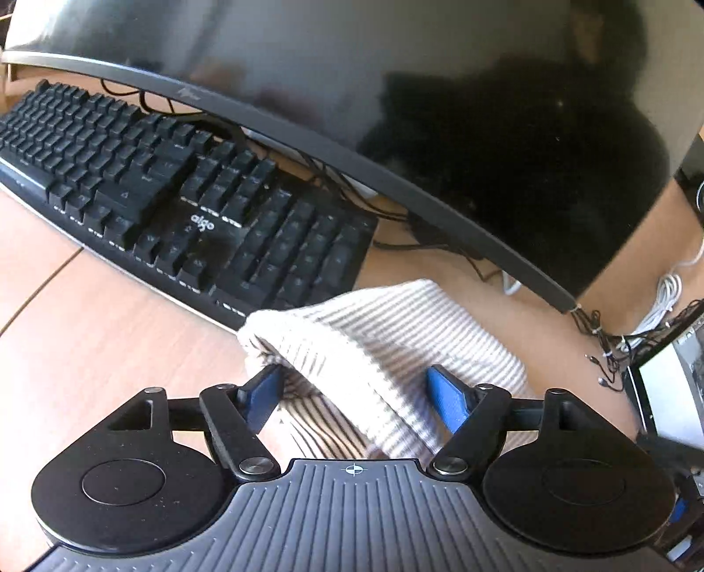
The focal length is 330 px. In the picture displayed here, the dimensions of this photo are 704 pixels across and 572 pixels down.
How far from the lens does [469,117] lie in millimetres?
187

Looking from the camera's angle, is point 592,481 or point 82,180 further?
point 82,180

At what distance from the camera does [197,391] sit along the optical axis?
0.187 m

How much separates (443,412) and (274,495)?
0.280ft

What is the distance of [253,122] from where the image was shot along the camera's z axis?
0.707ft

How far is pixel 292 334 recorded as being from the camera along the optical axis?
0.458 feet

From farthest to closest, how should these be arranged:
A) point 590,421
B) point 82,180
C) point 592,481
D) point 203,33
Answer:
point 82,180 > point 203,33 > point 590,421 > point 592,481

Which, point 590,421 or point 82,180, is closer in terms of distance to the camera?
point 590,421

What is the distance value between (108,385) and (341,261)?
188 millimetres

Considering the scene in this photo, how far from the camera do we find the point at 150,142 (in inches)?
9.58

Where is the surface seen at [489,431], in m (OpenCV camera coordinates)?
(0.035, 0.035, 0.073)

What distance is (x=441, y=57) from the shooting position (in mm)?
169

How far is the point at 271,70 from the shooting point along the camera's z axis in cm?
19.2

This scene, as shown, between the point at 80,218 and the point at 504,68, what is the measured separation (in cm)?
32.9

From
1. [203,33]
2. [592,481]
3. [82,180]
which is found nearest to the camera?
[592,481]

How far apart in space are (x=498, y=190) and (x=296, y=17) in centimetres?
18.9

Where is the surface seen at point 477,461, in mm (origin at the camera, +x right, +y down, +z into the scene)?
(28, 37, 63)

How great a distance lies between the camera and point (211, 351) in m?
0.210

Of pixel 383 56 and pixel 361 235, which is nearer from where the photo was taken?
pixel 383 56

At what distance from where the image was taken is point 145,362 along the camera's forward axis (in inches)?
7.18

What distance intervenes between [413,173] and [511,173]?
70 millimetres

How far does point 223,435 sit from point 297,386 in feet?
0.246

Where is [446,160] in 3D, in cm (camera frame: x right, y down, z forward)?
(6.6, -9.1, 20.8)
